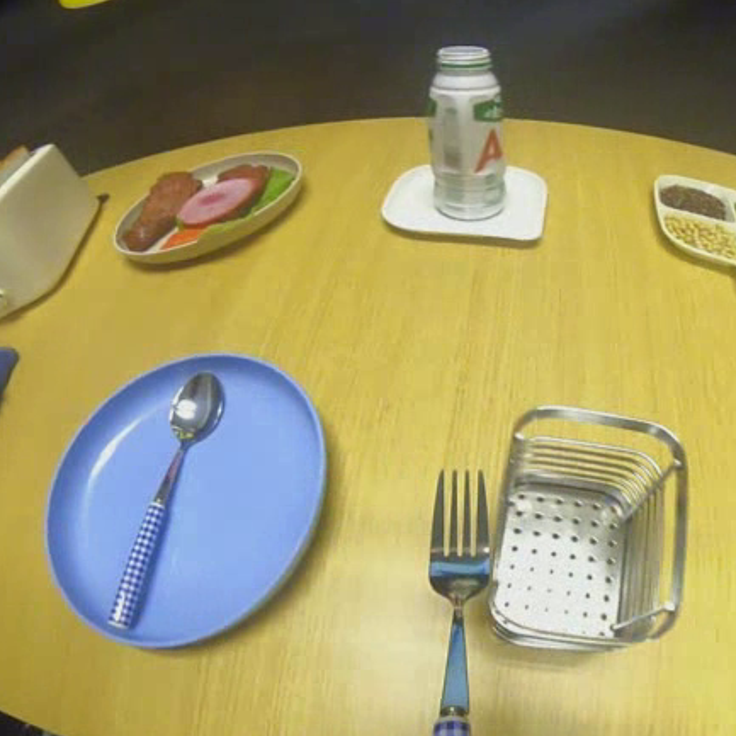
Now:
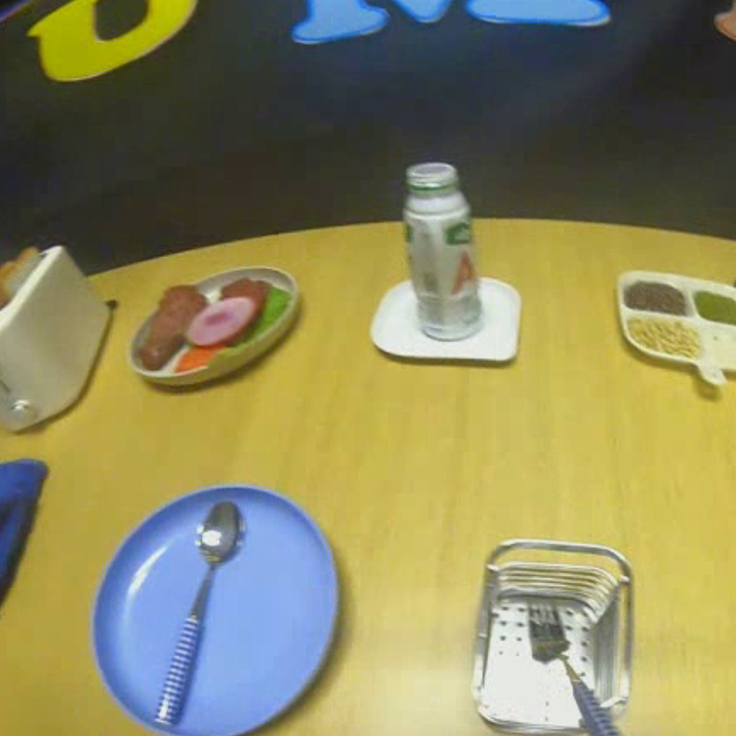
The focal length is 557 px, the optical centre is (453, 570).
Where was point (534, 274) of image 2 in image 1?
[564, 168]
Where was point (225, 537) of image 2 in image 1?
[201, 410]
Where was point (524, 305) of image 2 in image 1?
[552, 192]
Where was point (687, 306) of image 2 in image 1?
[728, 213]
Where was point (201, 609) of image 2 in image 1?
[168, 492]
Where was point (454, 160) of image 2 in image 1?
[488, 48]
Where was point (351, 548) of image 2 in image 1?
[345, 423]
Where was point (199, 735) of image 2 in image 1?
[158, 640]
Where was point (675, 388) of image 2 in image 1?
[715, 287]
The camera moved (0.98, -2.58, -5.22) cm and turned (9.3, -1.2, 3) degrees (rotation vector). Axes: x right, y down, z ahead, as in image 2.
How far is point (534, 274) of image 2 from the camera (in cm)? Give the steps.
Match in image 1: (564, 168)
Lens distortion: too large to triangulate
Depth ~ 54.7 cm
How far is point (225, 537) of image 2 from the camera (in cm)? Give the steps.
Match in image 1: (201, 410)
Lens distortion: too large to triangulate
Depth ~ 39.7 cm
